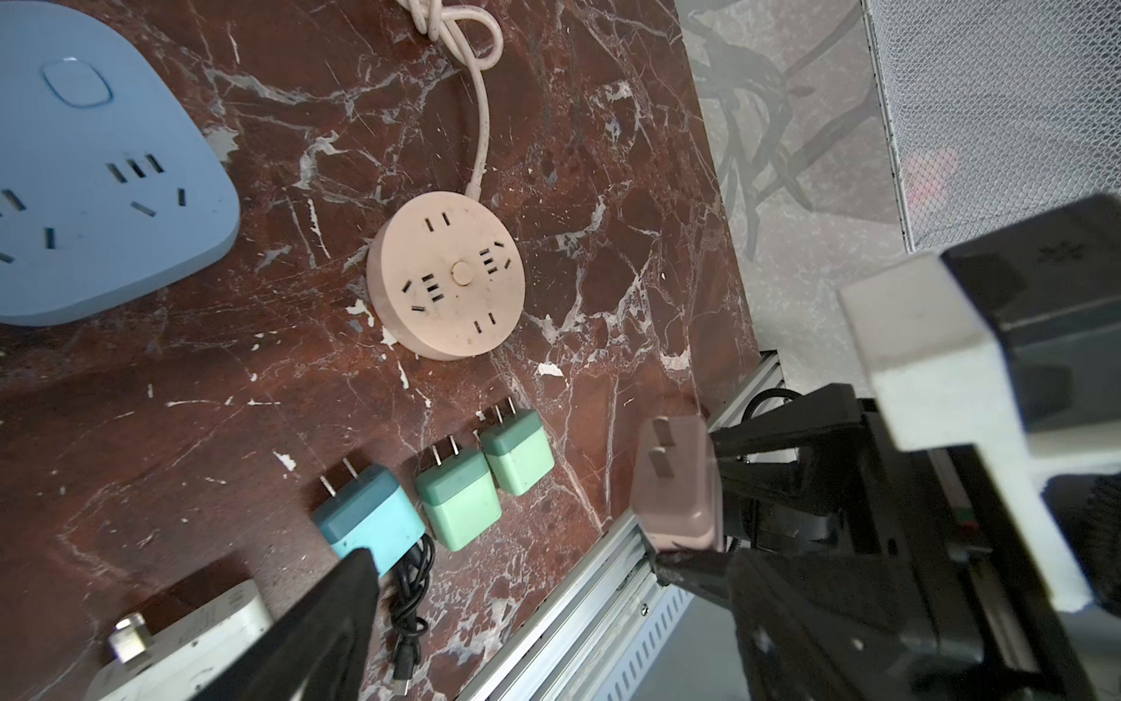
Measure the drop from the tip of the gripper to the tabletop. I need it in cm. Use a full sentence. The fingertips are 18.3 centimetres off the tabletop.
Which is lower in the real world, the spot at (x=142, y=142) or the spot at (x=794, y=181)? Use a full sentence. Of the spot at (x=142, y=142) and the spot at (x=794, y=181), the spot at (x=142, y=142) is lower.
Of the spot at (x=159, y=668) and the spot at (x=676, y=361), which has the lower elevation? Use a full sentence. The one that's lower is the spot at (x=676, y=361).
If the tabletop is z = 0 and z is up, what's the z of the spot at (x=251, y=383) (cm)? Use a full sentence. Measured up from the tabletop, the spot at (x=251, y=383) is at 0.0 centimetres.
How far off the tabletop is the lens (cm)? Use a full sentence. The lens's height over the tabletop is 25.9 centimetres.
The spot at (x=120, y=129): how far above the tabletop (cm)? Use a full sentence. Measured up from the tabletop, the spot at (x=120, y=129) is at 3.1 centimetres.
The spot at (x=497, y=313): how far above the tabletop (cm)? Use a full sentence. Relative to the tabletop, the height of the spot at (x=497, y=313) is 2.8 centimetres.
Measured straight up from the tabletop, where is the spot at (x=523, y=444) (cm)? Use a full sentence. Measured up from the tabletop, the spot at (x=523, y=444) is at 2.5 centimetres.
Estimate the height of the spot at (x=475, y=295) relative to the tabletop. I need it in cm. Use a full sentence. Measured up from the tabletop, the spot at (x=475, y=295) is at 2.8 centimetres.
